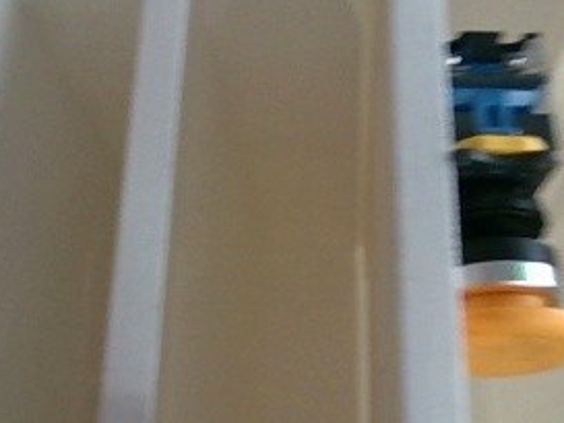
Query: How far apart, point to point, are the point at pixel (509, 316) and the surface at (36, 48) in centimeters? Just the number.
Result: 18.3
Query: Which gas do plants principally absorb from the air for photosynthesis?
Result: Plants principally absorb carbon dioxide for photosynthesis.
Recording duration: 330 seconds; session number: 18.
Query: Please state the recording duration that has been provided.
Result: The recording duration is 330 seconds.
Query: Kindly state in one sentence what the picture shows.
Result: The picture shows a blurry close view of pale dividers and beige compartments, with an orange-ended black device at the right edge.
Query: From the camera, how far is the surface at (457, 79) in centimeters? Just the number.
Result: 19.4
Query: How far does the camera sit from the surface at (131, 355) in centimeters? Just the number.
Result: 18.0
Query: Is it the surface at (186, 407) or the surface at (36, 48) that's farther from the camera?
Result: surface at (36, 48)
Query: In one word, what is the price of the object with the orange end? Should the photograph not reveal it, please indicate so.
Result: Unknown.
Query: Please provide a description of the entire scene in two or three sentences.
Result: Pale, whitish dividers run roughly vertically through the view, separating beige compartments that appear empty where visible. At the right edge lies an object with a rounded orange end, a silvery band and a black body with blue and yellow parts. The image is somewhat blurry.
